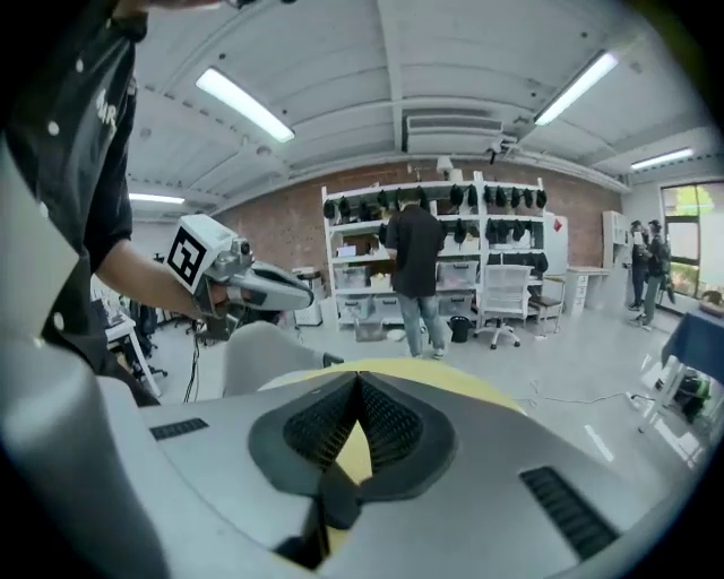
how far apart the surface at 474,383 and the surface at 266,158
3.52 m
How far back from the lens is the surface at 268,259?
3.33 m
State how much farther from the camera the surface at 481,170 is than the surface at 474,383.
1.77 m
